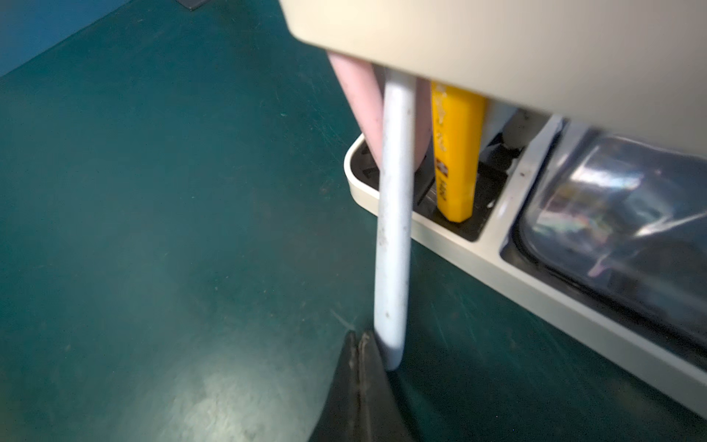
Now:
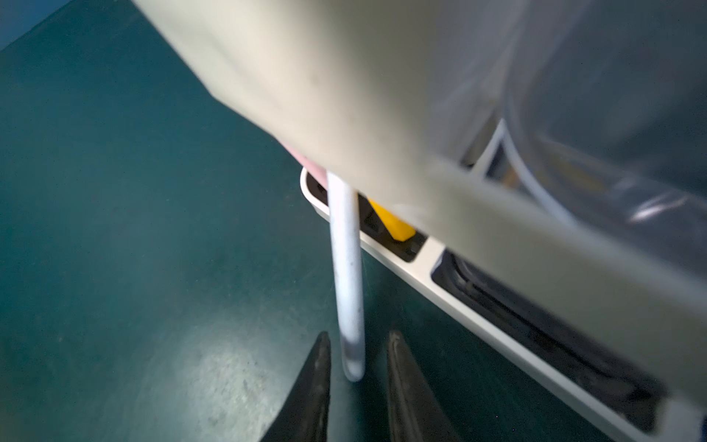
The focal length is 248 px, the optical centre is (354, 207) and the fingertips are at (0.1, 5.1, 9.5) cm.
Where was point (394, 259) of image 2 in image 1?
[454, 238]
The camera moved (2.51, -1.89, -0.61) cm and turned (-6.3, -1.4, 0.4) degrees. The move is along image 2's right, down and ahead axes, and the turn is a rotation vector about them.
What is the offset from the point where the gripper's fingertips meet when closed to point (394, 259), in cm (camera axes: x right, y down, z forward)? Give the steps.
Same point in image 1: (454, 238)
Lens distortion: small
Corrected for the turn = (454, 238) rotated by (6.3, 1.4, -0.4) degrees = (460, 210)
Disparity in x = 460 − 394 = 66 px
Pixels from centre = 460 − 354 = 106 px
Depth = (focal length × move right − pixels from centre × move ahead) ÷ disparity = (248 × 2.51 − 106 × (-0.61)) ÷ 66 = (622.48 − (-64.66)) ÷ 66 = 687.14 ÷ 66 = 10.4 cm
Right of the camera = (x − centre x) × depth ÷ focal length = (394 − 354) × 10.4 ÷ 248 = 1.7 cm
Down from the camera = (y − centre y) × depth ÷ focal length = (259 − 207) × 10.4 ÷ 248 = 2.2 cm
From the fingertips = (right, down, depth) − fingertips = (1.7, 2.2, 10.4) − (0.1, 5.1, 9.5) = (1.6, -2.9, 0.9) cm
Would closing now pinch that exact spot? no
